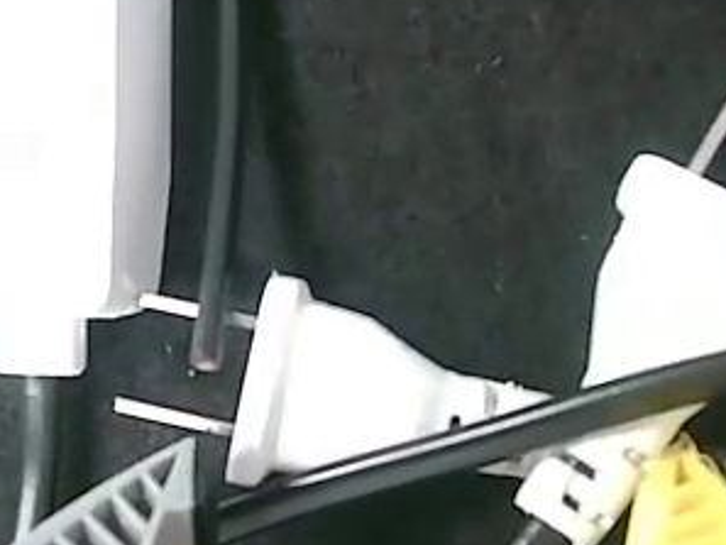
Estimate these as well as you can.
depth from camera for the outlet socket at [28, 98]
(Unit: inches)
Approximately 4.9in

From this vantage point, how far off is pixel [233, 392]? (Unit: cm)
Approximately 13.7cm

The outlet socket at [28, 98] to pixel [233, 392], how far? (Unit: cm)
Approximately 4.3cm

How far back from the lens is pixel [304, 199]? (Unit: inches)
Approximately 5.4in

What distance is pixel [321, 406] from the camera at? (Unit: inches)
Approximately 4.9in

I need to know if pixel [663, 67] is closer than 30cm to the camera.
Yes

